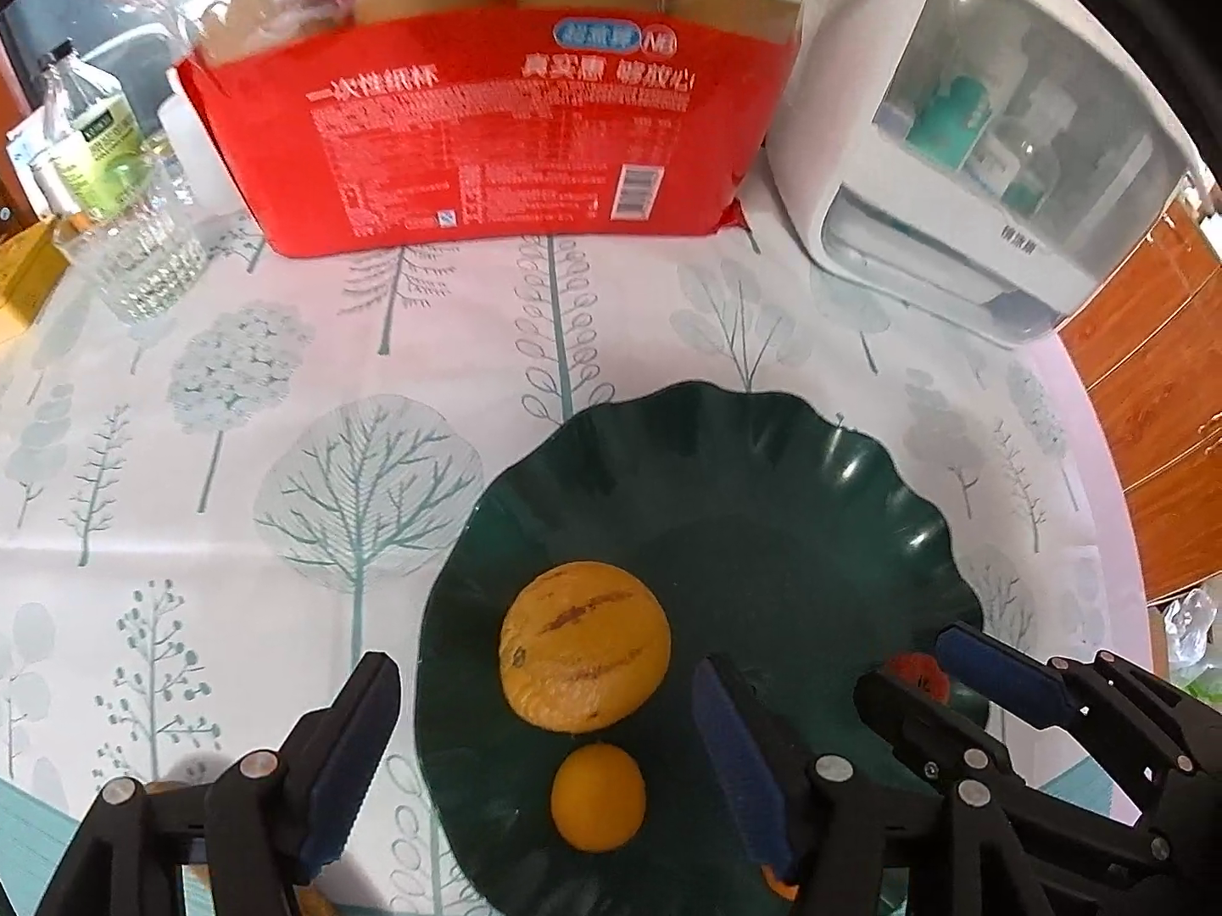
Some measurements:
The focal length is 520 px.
**Question:** how wide the striped yellow-orange melon at (583, 652) is? Don't use digits.
**Answer:** five centimetres

**Question:** Estimate the distance from the camera to the orange fruit at (597, 801). Don't use digits.
**Answer:** fifteen centimetres

**Question:** ok so the green plate and the striped yellow-orange melon at (583, 652), which one is further away from the camera in this shot
**Answer:** the green plate

